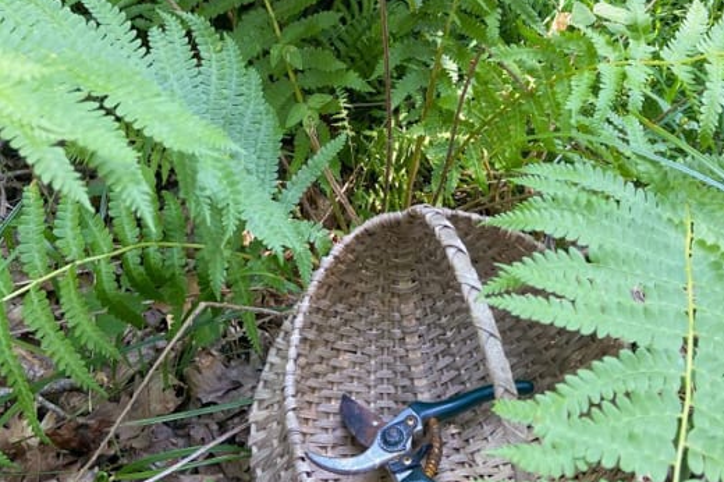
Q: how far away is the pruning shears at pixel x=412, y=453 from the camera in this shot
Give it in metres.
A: 1.181 metres
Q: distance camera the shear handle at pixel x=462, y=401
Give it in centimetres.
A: 122.0 centimetres
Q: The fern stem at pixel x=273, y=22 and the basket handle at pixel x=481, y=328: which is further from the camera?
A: The fern stem
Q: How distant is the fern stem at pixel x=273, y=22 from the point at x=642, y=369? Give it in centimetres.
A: 61.9 centimetres
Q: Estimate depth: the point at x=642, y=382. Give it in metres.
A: 0.917 metres
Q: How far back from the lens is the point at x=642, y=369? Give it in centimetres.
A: 92.4 centimetres
